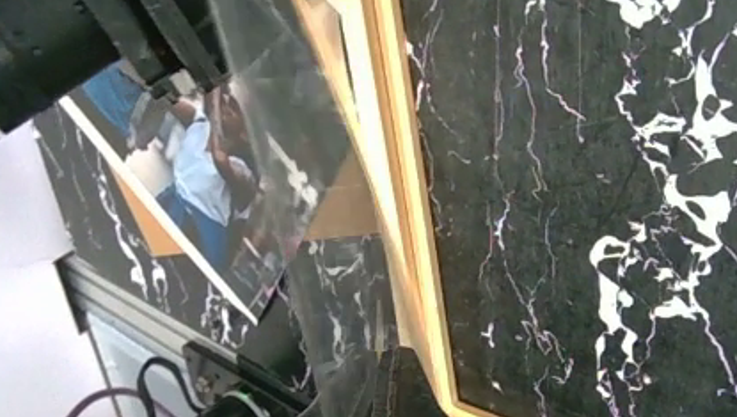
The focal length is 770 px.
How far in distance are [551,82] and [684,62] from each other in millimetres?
59

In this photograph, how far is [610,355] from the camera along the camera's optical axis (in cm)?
36.1

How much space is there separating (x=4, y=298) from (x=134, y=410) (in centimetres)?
18.5

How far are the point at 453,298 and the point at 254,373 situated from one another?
10.34 inches

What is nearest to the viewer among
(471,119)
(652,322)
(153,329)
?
(652,322)

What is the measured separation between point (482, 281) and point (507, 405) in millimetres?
80

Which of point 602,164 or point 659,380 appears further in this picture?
point 659,380

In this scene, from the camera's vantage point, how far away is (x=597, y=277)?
0.349 meters

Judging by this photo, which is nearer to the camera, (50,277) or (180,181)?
(180,181)

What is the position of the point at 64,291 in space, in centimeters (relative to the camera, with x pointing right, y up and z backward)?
(-32.2, -9.0, -83.6)

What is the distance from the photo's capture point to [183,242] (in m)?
0.602

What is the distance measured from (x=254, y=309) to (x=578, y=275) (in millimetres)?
288

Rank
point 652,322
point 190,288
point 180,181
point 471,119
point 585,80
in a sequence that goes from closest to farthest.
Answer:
1. point 585,80
2. point 652,322
3. point 471,119
4. point 180,181
5. point 190,288

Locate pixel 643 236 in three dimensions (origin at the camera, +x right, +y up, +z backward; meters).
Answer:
(0.118, -0.012, -0.323)

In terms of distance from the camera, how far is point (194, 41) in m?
0.309

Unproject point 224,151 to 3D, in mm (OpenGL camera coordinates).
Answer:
(-93, 36, -513)

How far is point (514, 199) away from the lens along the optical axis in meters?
0.366

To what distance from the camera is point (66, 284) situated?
834 mm

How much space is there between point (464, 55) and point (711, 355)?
17.2cm

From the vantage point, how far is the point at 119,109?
586 millimetres

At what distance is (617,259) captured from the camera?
338 millimetres

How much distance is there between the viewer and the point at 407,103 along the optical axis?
0.383 meters

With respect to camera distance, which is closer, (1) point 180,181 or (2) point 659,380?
(2) point 659,380
